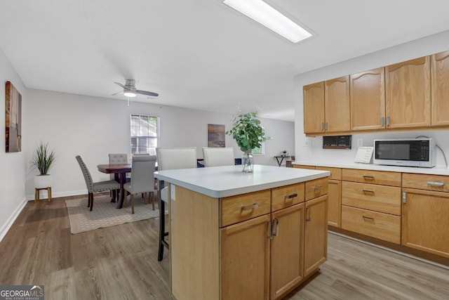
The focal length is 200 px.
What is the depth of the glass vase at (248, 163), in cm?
187.4
